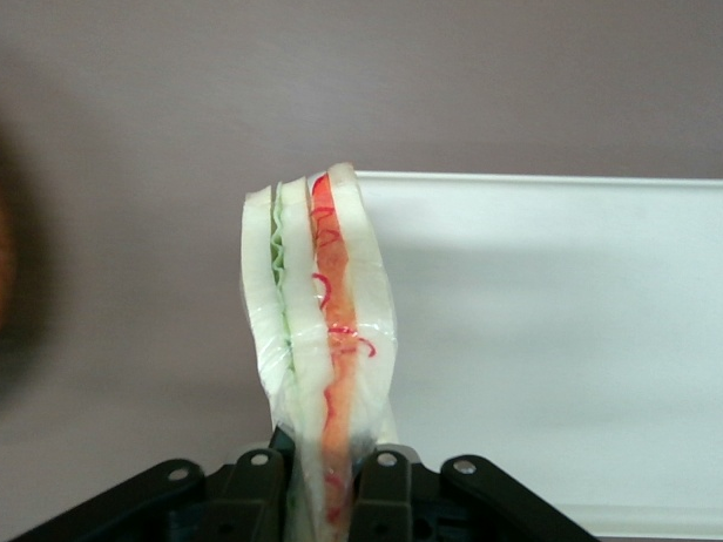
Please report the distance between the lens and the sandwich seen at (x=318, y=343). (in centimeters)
14.6
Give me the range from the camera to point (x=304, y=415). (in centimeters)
13.4
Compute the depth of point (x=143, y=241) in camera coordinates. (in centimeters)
31.0
